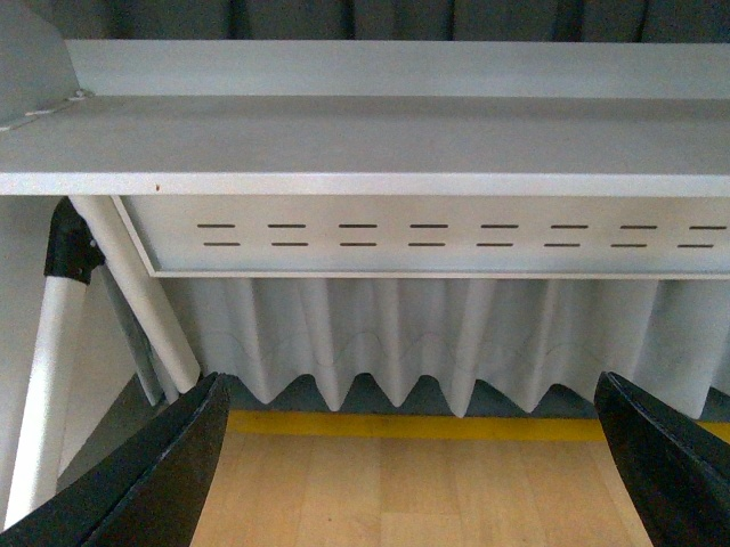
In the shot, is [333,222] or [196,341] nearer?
[333,222]

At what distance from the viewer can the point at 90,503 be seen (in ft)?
0.208

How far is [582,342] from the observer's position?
0.735 meters

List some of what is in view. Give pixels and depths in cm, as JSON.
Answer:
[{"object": "white leg", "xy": [138, 296], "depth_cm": 54.6}, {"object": "wood floor", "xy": [399, 491], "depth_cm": 71.0}, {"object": "white pleated cloth", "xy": [399, 343], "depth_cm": 71.8}, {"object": "long white tabletop", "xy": [376, 141], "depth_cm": 44.0}]

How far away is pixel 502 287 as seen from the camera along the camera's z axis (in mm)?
723

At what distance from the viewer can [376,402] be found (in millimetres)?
832

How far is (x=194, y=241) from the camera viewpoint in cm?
52.4

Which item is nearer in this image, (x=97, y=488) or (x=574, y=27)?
(x=97, y=488)

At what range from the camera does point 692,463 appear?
0.072m

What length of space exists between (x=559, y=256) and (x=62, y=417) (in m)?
0.574

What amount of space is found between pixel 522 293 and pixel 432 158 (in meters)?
0.397

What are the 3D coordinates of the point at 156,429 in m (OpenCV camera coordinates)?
(-0.036, 0.026, 0.079)

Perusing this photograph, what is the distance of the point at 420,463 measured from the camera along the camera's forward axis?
75.6 centimetres

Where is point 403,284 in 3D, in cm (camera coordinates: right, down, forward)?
(5.9, 0.6, 70.0)

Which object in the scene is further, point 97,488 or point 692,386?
point 692,386

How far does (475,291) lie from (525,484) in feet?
1.083

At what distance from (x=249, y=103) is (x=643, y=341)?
2.204 feet

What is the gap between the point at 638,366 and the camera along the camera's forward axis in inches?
28.84
